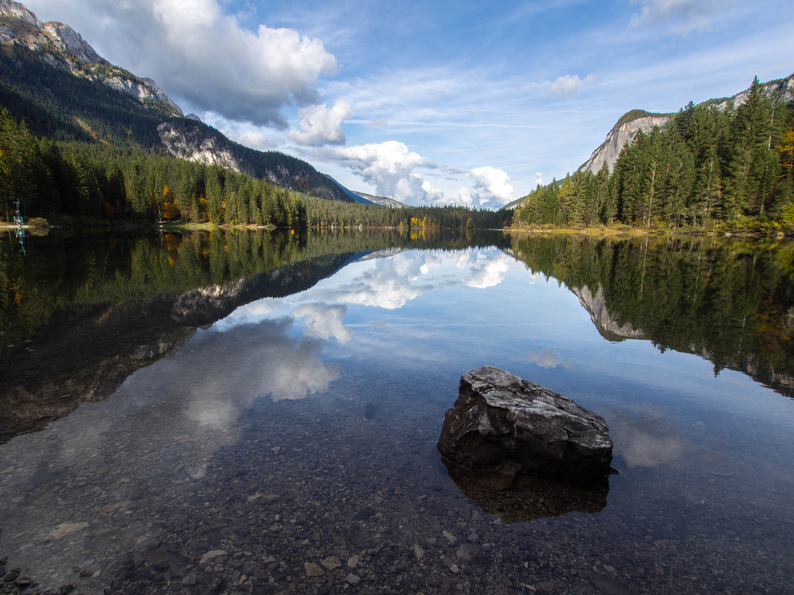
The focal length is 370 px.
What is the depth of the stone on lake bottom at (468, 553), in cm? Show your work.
Edge pixels: (456, 552), (479, 552)
True size ~ 26.6 cm
Size in pixels = 479 - 456 = 23 px
Distance from the camera = focal length * true size / size in pixels = 370 * 26.6 / 23 = 427.9 cm
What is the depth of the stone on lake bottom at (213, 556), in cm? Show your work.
Edge pixels: (199, 563), (226, 551)
True size ~ 31.3 cm
Size in pixels = sqrt((226 - 199)**2 + (563 - 551)**2) = 30 px
Distance from the camera = focal length * true size / size in pixels = 370 * 31.3 / 30 = 386.0 cm
